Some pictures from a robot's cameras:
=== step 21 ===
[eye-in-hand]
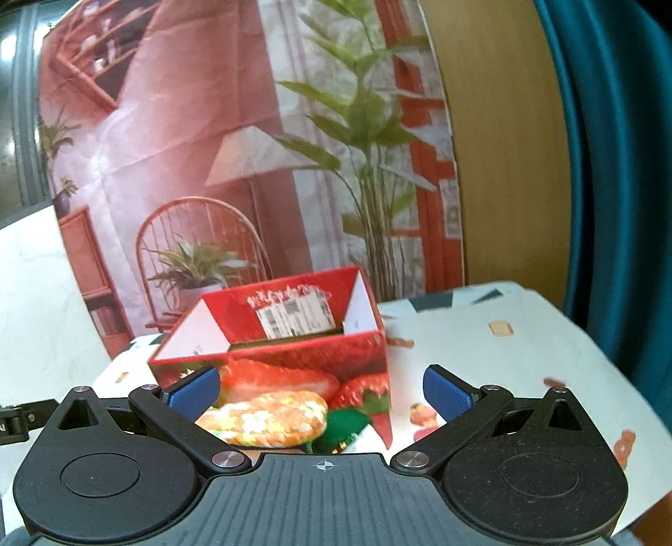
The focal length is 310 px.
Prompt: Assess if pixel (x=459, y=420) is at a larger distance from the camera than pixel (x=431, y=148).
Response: No.

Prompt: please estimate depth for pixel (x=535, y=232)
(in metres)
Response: That's 0.648 meters.

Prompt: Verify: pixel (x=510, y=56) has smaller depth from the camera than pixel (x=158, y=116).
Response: Yes.

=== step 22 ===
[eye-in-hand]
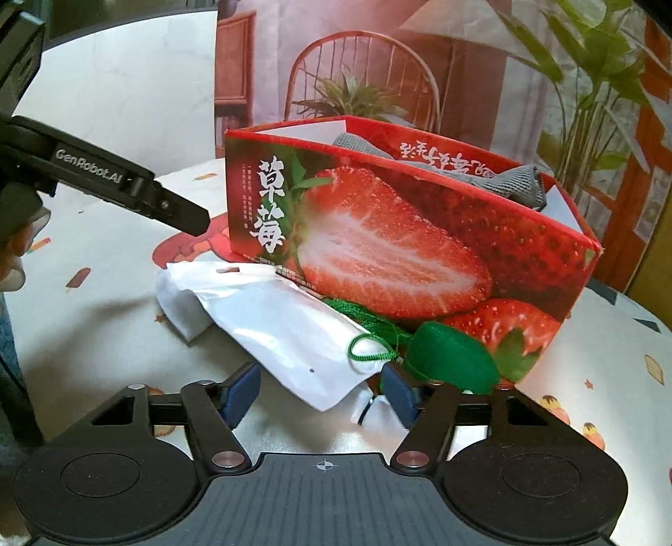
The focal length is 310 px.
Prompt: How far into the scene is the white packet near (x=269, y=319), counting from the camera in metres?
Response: Estimated at 0.209 meters.

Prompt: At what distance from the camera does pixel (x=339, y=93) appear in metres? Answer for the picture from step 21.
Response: That's 0.626 meters.

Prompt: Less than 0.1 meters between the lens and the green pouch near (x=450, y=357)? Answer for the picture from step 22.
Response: No.

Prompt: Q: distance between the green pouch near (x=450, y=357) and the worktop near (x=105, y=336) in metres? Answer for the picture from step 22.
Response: Just about 0.264 meters.

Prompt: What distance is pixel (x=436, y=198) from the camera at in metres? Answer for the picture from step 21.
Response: It's roughly 0.707 meters from the lens.

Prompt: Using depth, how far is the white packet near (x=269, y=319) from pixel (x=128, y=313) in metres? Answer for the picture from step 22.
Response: About 0.144 meters, straight-line.

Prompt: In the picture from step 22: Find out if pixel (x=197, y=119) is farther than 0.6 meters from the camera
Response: Yes.

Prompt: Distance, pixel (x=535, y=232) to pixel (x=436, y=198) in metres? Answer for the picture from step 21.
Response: About 0.279 meters.

